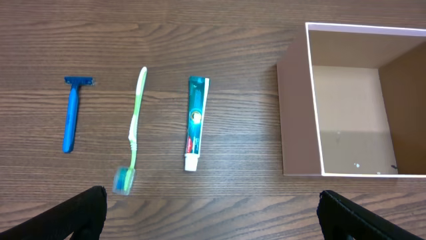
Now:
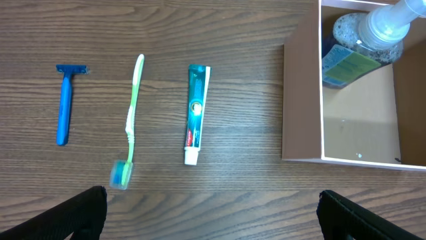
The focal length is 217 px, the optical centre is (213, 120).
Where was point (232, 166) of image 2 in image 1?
[230, 172]
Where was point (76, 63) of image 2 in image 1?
[83, 75]
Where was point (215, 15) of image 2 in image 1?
[213, 30]
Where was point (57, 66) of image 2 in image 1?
[65, 78]
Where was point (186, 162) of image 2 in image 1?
[186, 168]
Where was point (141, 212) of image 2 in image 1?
[142, 217]
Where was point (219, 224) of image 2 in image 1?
[218, 229]
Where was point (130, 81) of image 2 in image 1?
[133, 92]
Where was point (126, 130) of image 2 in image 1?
[129, 138]
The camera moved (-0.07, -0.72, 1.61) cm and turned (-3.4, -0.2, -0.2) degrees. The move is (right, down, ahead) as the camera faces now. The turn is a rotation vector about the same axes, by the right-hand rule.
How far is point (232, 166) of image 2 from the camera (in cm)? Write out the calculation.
Same point in image 1: (230, 172)
Lens distortion: small
With the camera's turn undone = (230, 172) rotated by (3.4, 0.2, 0.2) degrees = (230, 159)
Parallax in y = 159 - 166 = -7 px, too small to triangulate
Depth ≈ 30.3 cm
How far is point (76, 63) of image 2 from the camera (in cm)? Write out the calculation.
Same point in image 1: (83, 75)
Lens distortion: small
With the camera's turn undone = (83, 75) rotated by (3.4, 0.2, 0.2) degrees = (82, 61)
Parallax in x = 82 - 76 = 6 px, too small to triangulate
Depth ≈ 31.4 cm
